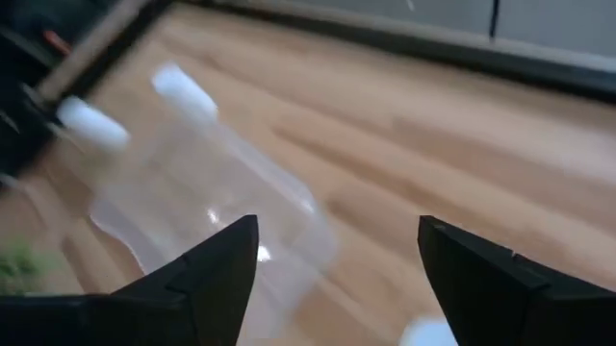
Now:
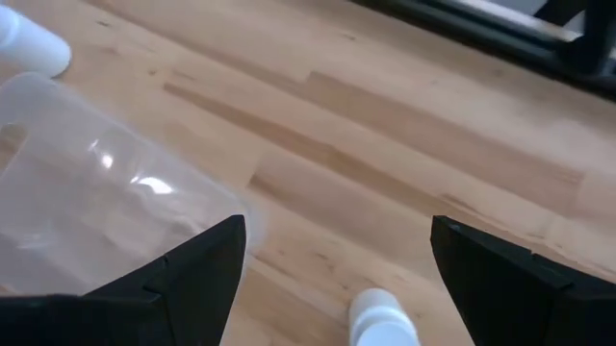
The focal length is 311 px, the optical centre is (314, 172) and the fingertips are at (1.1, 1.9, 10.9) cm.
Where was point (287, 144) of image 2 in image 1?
[369, 178]
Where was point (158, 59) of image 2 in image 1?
[271, 110]
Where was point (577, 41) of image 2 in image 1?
out of view
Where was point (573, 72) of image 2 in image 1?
out of view
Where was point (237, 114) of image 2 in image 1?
[328, 152]
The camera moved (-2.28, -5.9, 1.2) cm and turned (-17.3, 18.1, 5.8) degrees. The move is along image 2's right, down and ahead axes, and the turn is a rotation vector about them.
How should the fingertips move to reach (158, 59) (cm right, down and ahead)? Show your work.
In image 1: (271, 110)
Lens distortion: small
Corrected for the turn = (271, 110) rotated by (17.3, -18.1, -5.8) degrees = (136, 0)
Disparity in y = 0 - 59 = -59 px
Pixels from centre = 0 - 172 = -172 px
Depth = (focal length × move down - pixels from centre × move ahead) / disparity = (311 × (-5.9) - (-172) × 1.2) / (-59) = (-1834.9 - (-206.4)) / (-59) = -1628.5 / (-59) = 27.6 cm
Right of the camera ≈ -14.1 cm
Down from the camera ≈ -10.2 cm
Offset = (right, down, depth) - fingertips = (-14.1, -10.2, 27.6) - (1.1, 1.9, 10.9) = (-15.2, -12.1, 16.7) cm
Between the fingers? no
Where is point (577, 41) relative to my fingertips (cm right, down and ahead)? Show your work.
In image 1: out of view, so can't triangulate
Depth ≈ 22.7 cm
Right of the camera ≈ 19.5 cm
Down from the camera ≈ -9.7 cm
Offset = (right, down, depth) - fingertips = (19.5, -9.7, 22.7) - (1.1, 1.9, 10.9) = (18.4, -11.6, 11.8) cm
Between the fingers? no
